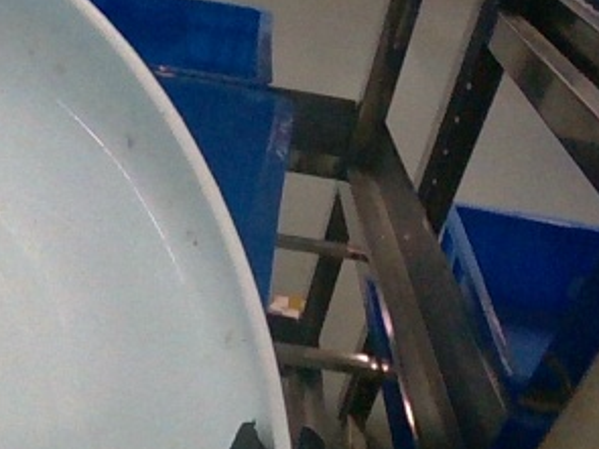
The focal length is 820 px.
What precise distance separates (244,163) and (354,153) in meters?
0.565

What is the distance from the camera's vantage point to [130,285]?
4.28 inches

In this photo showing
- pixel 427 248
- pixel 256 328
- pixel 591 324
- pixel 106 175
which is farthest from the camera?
pixel 427 248

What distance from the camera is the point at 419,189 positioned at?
1111 mm

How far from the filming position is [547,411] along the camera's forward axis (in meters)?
0.384

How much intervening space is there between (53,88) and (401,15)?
38.28 inches

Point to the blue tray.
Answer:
[224, 161]

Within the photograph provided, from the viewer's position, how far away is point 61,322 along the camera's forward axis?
0.113 m

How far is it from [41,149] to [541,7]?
94.7cm

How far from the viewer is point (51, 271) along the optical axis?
0.375 feet

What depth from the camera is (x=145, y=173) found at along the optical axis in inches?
4.16

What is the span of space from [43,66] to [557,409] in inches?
12.64

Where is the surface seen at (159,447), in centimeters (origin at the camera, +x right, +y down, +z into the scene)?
(-1.8, 2.9, 10.4)

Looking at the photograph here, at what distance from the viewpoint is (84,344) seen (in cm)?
11.2

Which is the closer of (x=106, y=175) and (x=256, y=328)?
(x=256, y=328)

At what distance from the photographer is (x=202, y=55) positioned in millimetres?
1105

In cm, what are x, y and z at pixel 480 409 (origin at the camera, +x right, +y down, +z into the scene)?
(12.4, 13.0, 58.2)
